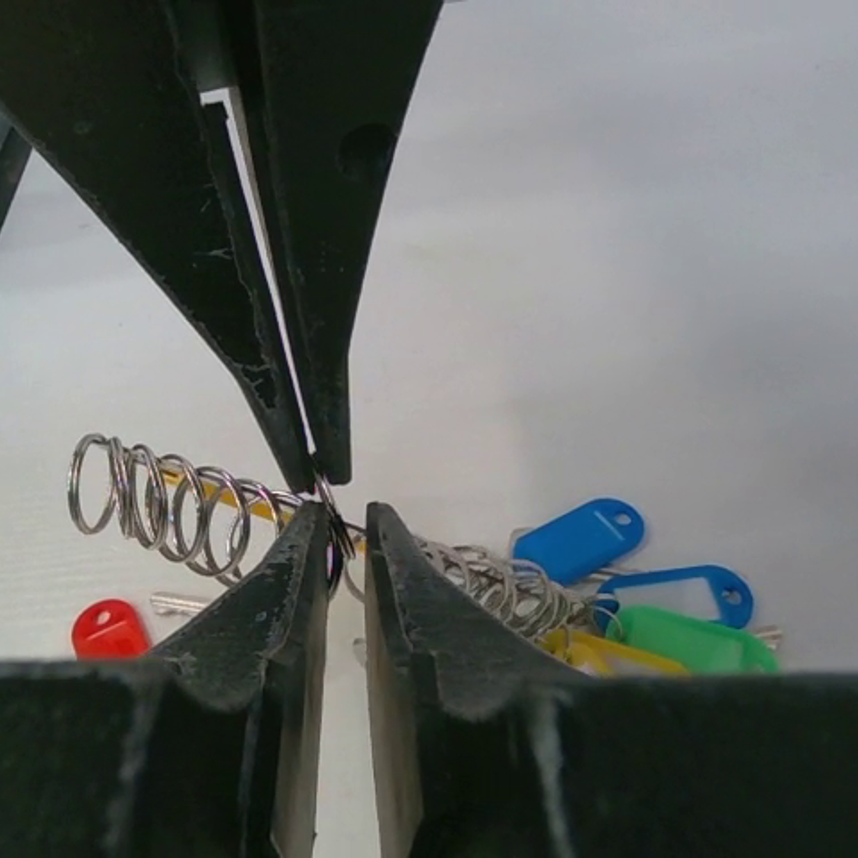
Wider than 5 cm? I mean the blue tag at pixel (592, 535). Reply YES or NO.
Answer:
NO.
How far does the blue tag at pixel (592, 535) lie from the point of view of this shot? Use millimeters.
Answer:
I'd estimate 257 mm.
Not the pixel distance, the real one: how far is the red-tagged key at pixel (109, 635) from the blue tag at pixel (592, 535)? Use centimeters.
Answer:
16.4 cm or so.
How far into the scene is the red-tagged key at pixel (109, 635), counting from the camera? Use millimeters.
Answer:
It's roughly 254 mm from the lens.
